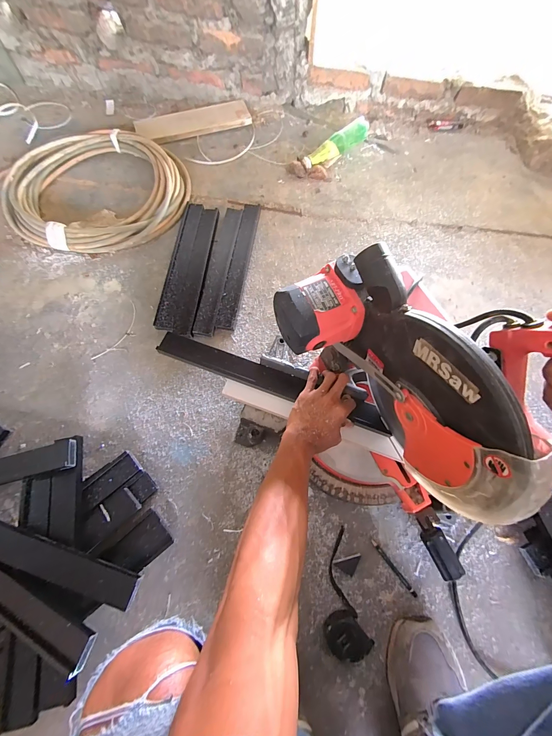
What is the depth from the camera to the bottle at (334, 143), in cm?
89.5
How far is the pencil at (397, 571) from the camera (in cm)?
54.3
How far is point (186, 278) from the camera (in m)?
0.751
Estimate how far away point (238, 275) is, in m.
0.763
